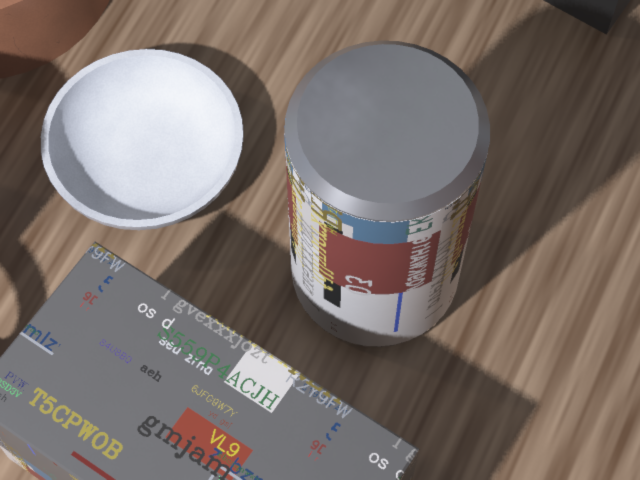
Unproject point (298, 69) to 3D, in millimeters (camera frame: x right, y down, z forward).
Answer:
(-9, -73, 591)

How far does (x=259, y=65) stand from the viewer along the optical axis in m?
0.592

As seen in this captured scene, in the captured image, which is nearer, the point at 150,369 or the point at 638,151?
the point at 150,369

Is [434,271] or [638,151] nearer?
[434,271]

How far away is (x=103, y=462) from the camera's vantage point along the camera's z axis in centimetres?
44.7

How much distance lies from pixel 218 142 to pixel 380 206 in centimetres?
15.4

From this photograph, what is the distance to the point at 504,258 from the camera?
0.554 meters

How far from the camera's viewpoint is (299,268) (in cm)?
51.0

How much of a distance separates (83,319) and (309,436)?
0.284ft

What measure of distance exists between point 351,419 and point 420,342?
9.4cm

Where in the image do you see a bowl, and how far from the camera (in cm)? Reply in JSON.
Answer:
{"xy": [142, 139], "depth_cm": 57.3}

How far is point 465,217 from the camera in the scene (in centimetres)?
46.0

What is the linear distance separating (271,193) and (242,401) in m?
0.133

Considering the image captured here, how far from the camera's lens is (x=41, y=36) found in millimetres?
575

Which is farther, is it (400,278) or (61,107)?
(61,107)

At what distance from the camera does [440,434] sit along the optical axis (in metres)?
0.524

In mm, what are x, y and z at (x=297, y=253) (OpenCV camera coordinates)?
(-8, 5, 500)

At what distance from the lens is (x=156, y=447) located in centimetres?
44.9
